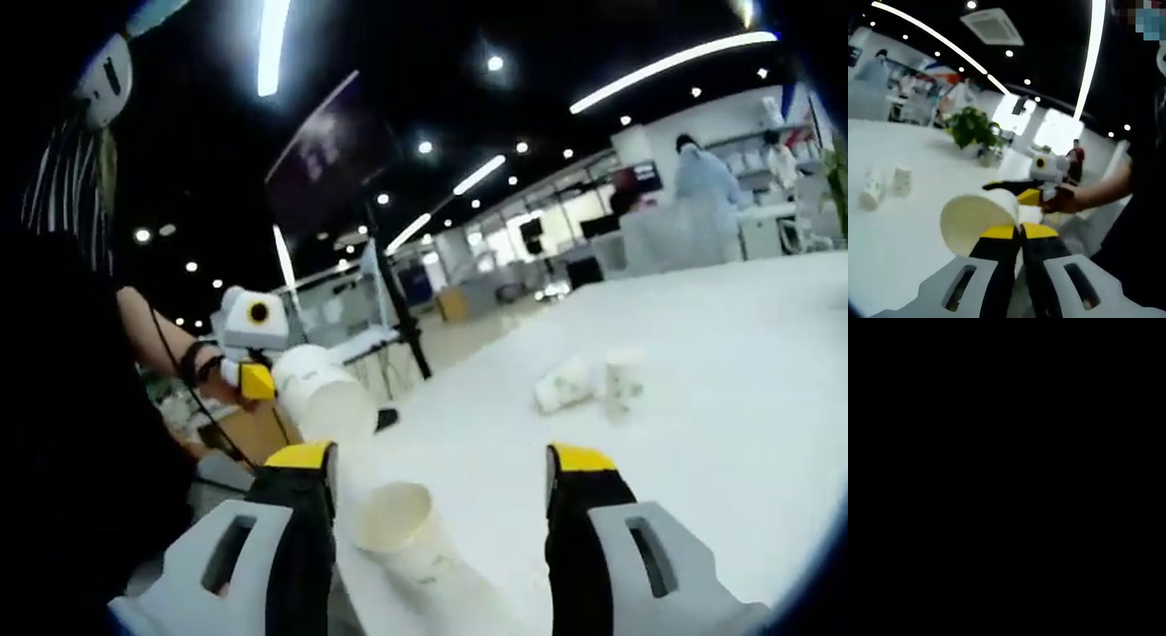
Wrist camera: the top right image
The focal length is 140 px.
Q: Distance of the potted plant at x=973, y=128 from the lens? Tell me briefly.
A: The potted plant at x=973, y=128 sits about 75 cm away.
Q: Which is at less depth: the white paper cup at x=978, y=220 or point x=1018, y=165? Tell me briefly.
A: It's the white paper cup at x=978, y=220.
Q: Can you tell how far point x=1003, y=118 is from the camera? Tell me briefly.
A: Estimated at 557 cm.
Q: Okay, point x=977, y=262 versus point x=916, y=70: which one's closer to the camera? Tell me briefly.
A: Should be point x=977, y=262.
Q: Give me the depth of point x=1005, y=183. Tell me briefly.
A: Looks like 32 cm.
